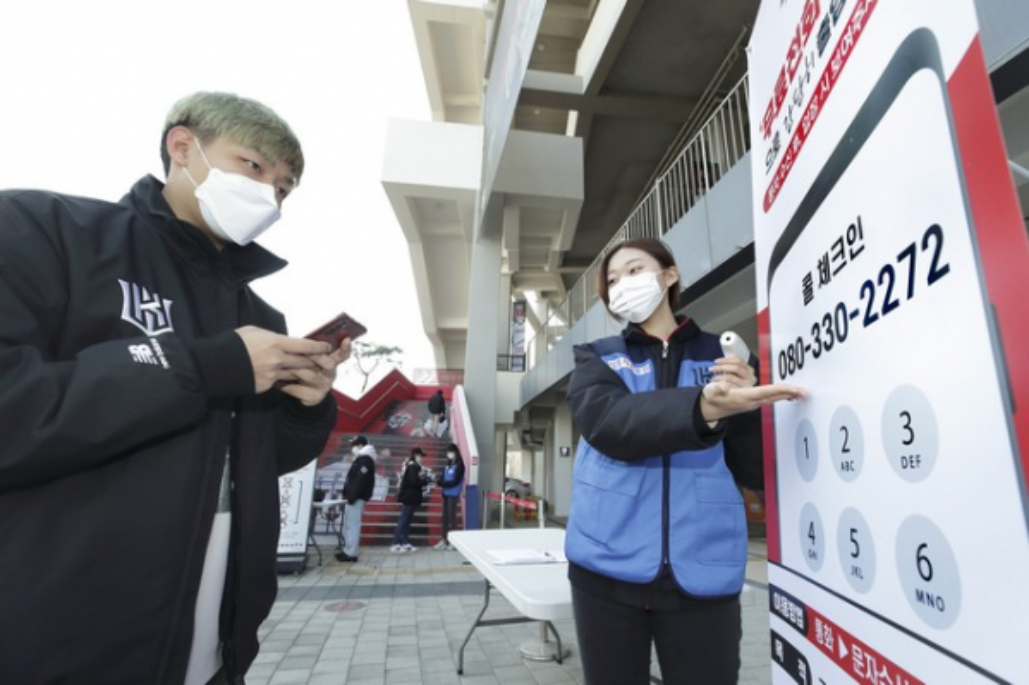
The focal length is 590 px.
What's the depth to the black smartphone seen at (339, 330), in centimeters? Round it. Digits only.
88
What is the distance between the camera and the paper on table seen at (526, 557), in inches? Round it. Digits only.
73
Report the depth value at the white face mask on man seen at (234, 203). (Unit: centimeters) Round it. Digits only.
86
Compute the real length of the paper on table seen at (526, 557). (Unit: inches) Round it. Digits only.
9
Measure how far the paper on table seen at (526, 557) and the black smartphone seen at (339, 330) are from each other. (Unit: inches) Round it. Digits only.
48
